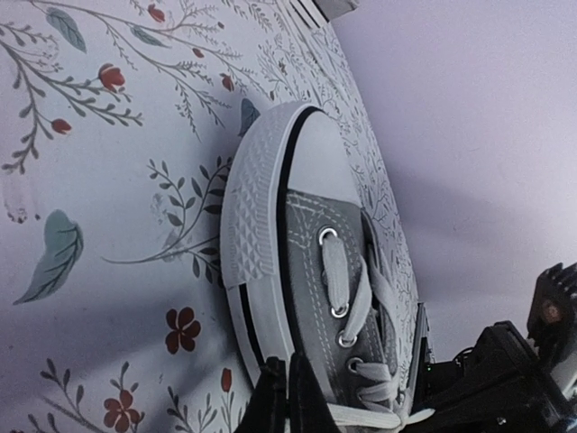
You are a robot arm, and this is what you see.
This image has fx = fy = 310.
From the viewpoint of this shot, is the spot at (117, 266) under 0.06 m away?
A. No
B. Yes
A
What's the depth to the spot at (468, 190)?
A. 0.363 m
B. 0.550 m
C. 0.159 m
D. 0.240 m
B
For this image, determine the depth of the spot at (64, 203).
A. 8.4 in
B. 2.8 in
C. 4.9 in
B
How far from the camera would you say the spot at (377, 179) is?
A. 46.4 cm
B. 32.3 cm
A
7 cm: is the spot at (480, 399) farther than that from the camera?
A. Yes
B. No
A
